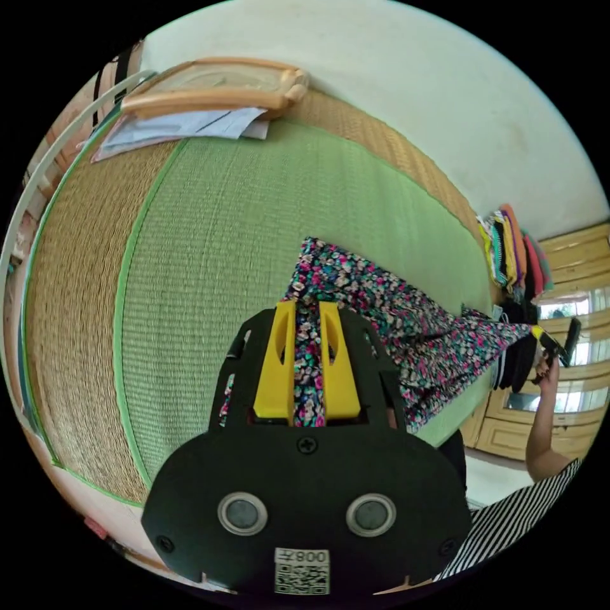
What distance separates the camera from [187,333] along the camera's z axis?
0.165 m

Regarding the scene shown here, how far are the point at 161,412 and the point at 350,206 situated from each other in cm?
39.2

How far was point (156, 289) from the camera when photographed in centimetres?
15.4

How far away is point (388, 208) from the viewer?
0.309m

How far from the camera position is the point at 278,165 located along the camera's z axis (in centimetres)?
22.3

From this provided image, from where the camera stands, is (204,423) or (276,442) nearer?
(276,442)

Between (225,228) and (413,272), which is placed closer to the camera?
(225,228)

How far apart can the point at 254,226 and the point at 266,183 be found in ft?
0.253

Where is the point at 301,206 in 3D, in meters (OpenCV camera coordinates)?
(-0.009, -0.150, 0.232)

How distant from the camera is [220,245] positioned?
18.7 cm

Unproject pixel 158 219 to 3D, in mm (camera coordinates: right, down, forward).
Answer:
(-182, -111, 155)

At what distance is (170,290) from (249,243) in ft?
0.348

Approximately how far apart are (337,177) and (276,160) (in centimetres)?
10.9

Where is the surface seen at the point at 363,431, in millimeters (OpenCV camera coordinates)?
(18, 40, 50)

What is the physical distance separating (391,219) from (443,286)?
0.216 metres

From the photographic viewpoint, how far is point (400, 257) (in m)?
0.306

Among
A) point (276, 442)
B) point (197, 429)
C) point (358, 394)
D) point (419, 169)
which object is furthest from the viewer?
point (419, 169)

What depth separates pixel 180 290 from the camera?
0.165m

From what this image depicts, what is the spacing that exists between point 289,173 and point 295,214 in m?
0.079

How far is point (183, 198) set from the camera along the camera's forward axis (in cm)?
16.8

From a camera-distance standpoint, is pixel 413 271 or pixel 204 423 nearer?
pixel 204 423

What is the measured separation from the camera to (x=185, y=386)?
15.6 cm

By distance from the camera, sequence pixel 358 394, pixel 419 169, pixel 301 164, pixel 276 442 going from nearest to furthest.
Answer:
pixel 276 442, pixel 358 394, pixel 301 164, pixel 419 169
